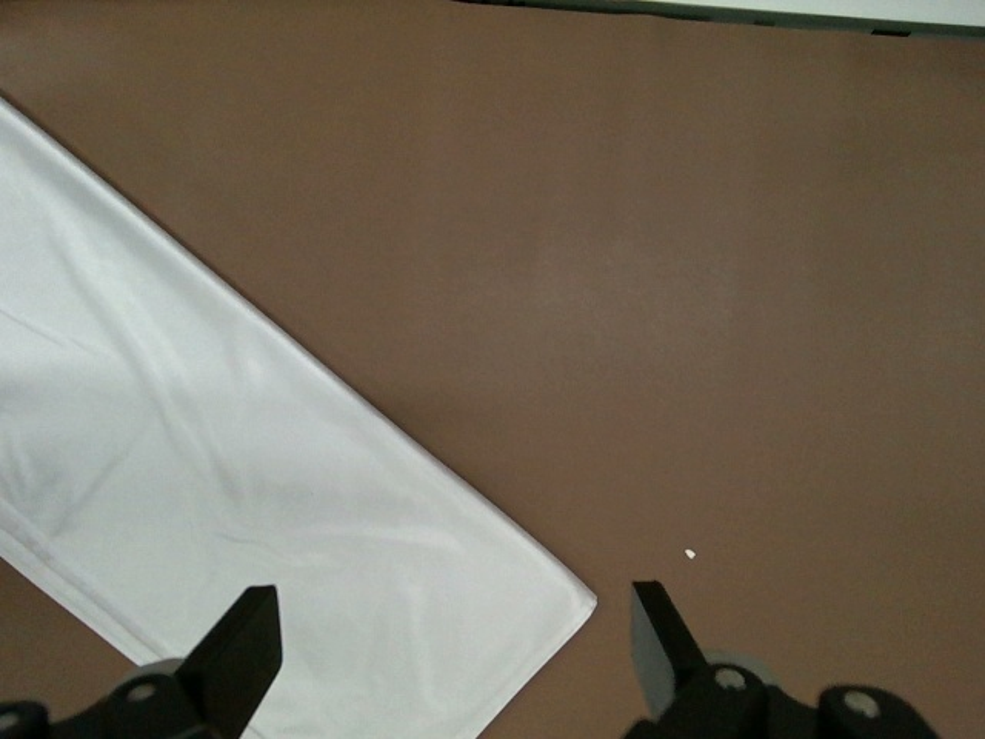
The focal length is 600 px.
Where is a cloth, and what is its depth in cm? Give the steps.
Pixel: (190, 462)
Opposite edges: (80, 617), (302, 349)
Size in the image = sqrt((302 - 80)**2 + (617 - 349)**2) = 348 px
Physical size ~ 34.2 cm
Depth = focal length * physical size / size in the image = 600 * 34.2 / 348 = 59.0 cm
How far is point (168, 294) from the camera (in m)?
0.553
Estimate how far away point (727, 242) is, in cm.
55.9
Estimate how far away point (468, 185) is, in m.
0.555
